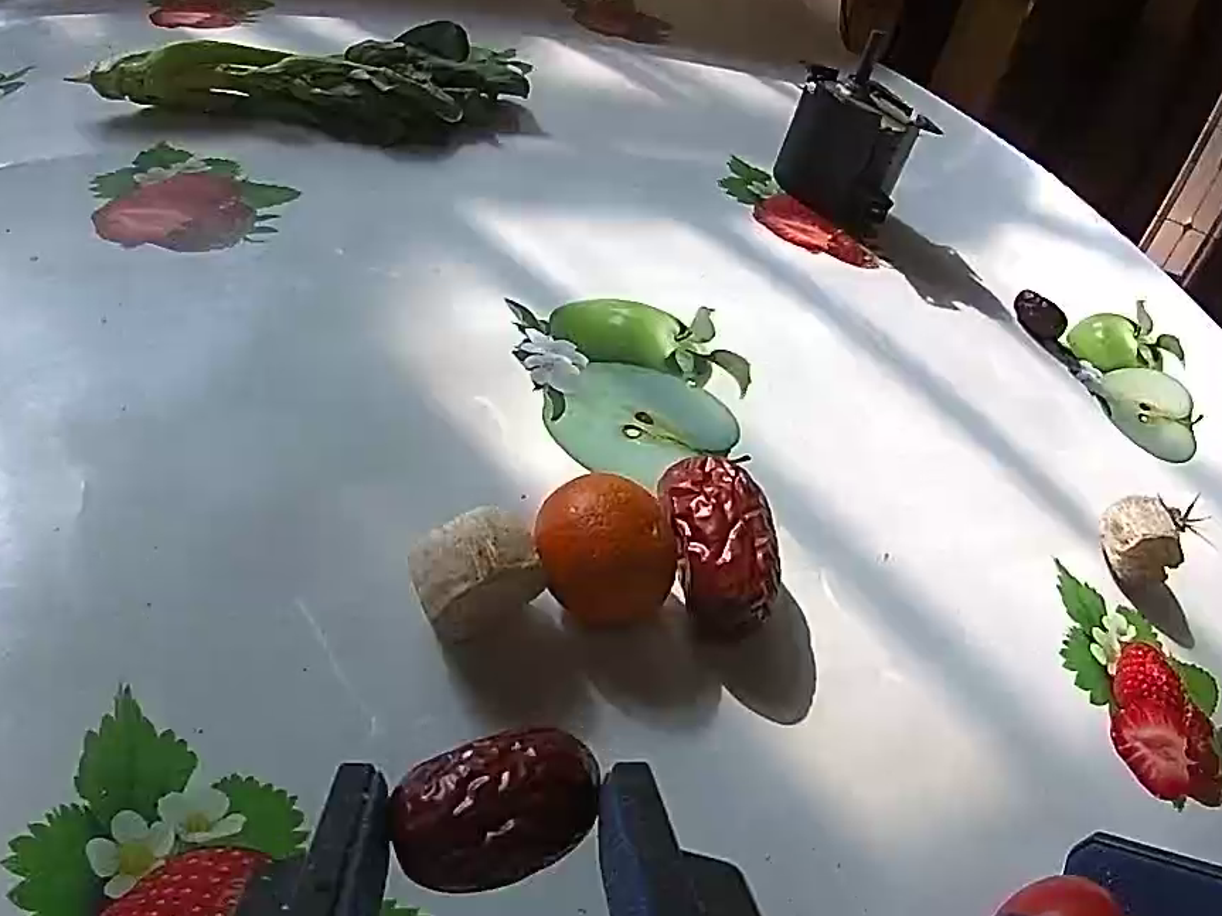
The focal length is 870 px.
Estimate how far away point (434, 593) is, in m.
0.17
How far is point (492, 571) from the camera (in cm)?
17.0
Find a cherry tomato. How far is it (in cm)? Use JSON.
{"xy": [1076, 906], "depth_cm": 14.2}
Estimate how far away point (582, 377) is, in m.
0.25
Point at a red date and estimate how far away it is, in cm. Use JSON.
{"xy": [479, 817], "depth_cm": 11.8}
